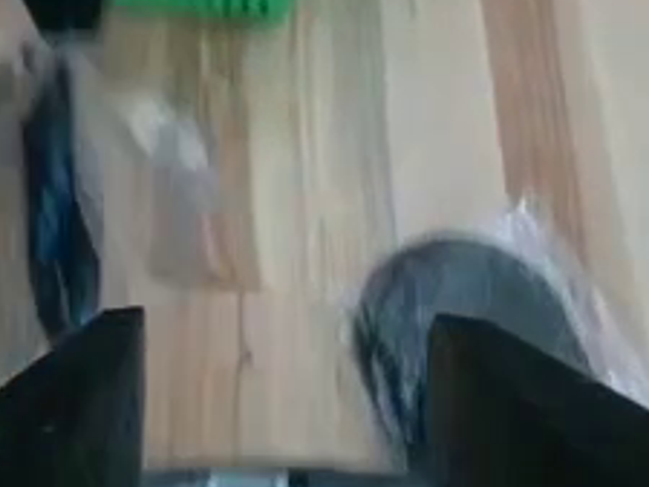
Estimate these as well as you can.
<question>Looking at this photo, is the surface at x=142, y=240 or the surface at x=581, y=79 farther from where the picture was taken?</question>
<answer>surface at x=581, y=79</answer>
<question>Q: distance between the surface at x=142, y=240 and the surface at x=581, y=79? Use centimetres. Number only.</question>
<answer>19</answer>
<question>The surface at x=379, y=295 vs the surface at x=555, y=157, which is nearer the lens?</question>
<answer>surface at x=379, y=295</answer>
